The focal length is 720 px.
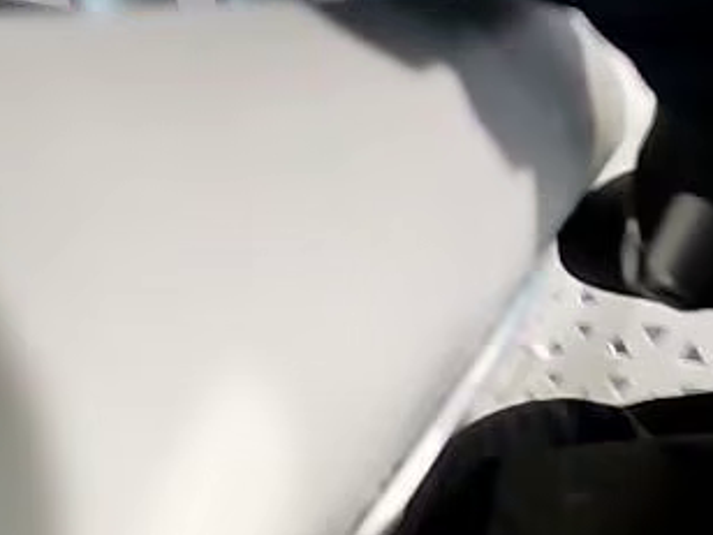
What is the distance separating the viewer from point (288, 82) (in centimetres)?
7.2

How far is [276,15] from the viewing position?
3.18 inches

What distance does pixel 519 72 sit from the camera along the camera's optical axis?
3.70 inches

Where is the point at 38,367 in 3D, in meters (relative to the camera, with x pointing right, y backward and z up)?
(-0.023, -0.051, -0.007)

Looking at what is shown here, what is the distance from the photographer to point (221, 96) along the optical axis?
67 mm

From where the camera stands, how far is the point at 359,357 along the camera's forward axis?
0.07 metres

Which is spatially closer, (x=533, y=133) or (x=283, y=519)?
(x=283, y=519)

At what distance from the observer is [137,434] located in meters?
0.05

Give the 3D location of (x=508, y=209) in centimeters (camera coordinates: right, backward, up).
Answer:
(2.1, -9.9, 0.8)

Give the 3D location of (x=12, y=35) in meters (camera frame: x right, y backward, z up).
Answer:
(-0.031, -0.062, 0.021)

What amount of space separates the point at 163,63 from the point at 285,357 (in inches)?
1.19

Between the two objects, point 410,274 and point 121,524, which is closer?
point 121,524

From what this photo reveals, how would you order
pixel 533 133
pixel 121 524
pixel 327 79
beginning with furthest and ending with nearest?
pixel 533 133 → pixel 327 79 → pixel 121 524

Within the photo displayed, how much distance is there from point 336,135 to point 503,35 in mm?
33

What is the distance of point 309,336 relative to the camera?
64mm

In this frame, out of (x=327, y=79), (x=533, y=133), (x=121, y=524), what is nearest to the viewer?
(x=121, y=524)

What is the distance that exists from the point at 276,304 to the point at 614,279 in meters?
0.07

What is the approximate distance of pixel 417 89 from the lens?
0.272 ft

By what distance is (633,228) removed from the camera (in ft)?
0.32

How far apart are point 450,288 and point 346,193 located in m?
0.03

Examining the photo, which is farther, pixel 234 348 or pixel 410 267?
pixel 410 267
